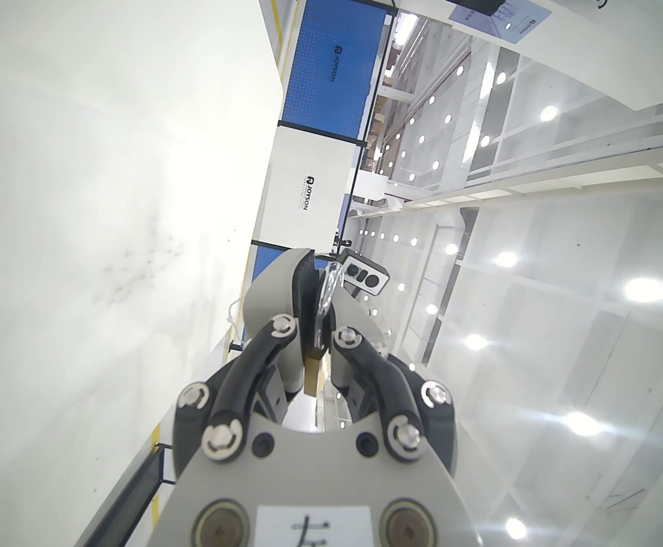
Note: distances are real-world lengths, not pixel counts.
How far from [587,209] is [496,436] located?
5.307 m

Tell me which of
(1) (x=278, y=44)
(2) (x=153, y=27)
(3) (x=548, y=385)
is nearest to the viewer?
(2) (x=153, y=27)

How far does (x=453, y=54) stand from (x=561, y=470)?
1079.2 cm

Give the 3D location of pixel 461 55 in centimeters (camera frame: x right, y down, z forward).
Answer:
(412.3, -647.9, 685.4)

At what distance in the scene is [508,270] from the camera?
229.79 inches

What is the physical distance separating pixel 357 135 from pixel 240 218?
2.716 meters

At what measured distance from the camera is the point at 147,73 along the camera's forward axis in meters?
0.165

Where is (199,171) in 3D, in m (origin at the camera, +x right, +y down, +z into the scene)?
(-0.140, -0.116, 0.278)

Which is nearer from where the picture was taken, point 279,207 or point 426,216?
point 279,207

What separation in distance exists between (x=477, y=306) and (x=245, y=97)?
7511mm

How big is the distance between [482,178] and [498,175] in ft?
1.539

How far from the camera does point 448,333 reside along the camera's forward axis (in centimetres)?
718.9

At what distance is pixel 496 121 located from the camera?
6.174m

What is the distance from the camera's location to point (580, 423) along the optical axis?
4.061 meters

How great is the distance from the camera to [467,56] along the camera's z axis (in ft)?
22.468

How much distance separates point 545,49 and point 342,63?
224.4 cm

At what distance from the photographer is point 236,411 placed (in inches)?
3.35

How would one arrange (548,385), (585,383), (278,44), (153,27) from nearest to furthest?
(153,27) < (278,44) < (585,383) < (548,385)

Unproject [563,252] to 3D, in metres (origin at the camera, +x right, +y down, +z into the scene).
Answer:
(4.959, -0.440, 4.814)

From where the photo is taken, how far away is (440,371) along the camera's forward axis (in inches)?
285.05

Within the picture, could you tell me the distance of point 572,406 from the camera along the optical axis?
13.930ft

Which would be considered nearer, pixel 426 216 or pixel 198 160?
pixel 198 160
